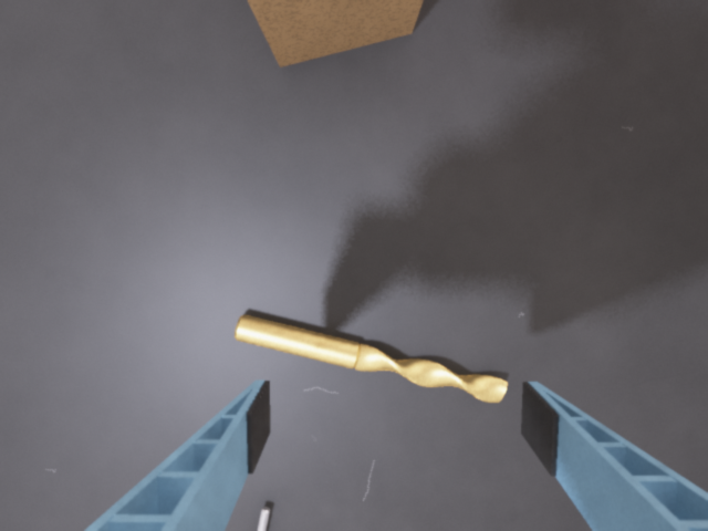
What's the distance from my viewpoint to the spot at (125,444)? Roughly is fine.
The camera is 23cm from the spot at (125,444).
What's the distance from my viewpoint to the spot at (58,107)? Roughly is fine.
The camera is 21cm from the spot at (58,107).
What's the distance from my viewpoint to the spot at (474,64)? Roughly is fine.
The camera is 21cm from the spot at (474,64).
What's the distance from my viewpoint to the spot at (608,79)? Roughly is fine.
The camera is 21cm from the spot at (608,79).
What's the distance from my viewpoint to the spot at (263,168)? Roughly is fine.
The camera is 22cm from the spot at (263,168).
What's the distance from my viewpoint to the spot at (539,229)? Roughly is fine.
The camera is 22cm from the spot at (539,229).
